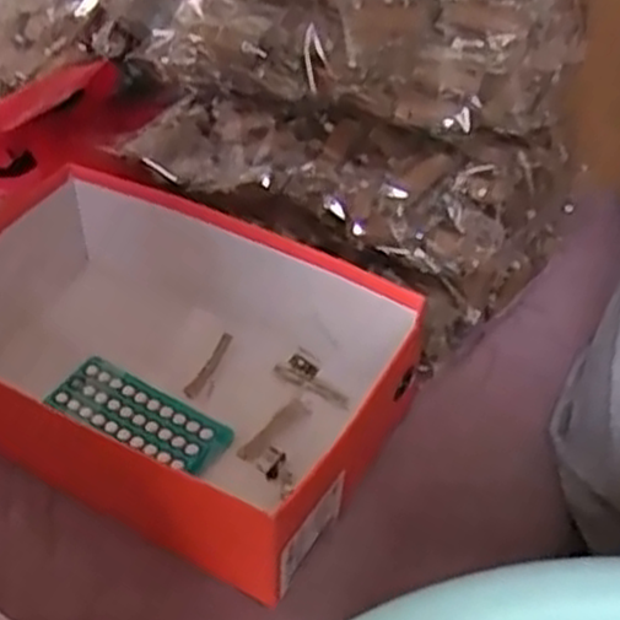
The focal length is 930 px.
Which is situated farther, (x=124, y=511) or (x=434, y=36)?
(x=434, y=36)

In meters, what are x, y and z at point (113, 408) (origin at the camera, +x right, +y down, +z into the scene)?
(-0.135, 0.067, 0.630)

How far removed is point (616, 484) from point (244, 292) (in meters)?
0.28

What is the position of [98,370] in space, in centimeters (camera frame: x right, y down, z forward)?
(-14.9, 4.2, 64.8)

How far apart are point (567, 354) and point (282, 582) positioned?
32.7cm

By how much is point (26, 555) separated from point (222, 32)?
1.211 feet

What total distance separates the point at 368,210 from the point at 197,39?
16.5 centimetres

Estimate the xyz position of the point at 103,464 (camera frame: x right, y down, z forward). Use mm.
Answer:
(-116, 87, 517)

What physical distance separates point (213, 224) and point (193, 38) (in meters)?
0.12

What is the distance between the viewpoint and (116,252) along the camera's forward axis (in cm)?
69.0

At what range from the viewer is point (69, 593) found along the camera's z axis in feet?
1.83

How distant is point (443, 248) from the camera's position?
66.7 centimetres

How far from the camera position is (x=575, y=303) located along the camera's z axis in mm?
770

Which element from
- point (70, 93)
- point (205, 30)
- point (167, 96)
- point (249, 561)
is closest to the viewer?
point (249, 561)

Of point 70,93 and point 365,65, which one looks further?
point 70,93

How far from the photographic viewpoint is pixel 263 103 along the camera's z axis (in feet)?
2.35

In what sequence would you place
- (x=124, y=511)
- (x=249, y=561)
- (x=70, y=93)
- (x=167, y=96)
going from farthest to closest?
(x=167, y=96) > (x=70, y=93) > (x=124, y=511) > (x=249, y=561)

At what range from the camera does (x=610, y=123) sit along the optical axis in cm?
137.7

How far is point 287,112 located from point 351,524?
0.31m

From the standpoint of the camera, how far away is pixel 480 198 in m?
0.67

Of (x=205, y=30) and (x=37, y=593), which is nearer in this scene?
(x=37, y=593)

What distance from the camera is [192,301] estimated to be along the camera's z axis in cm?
68.2

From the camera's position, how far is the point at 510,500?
0.65 meters
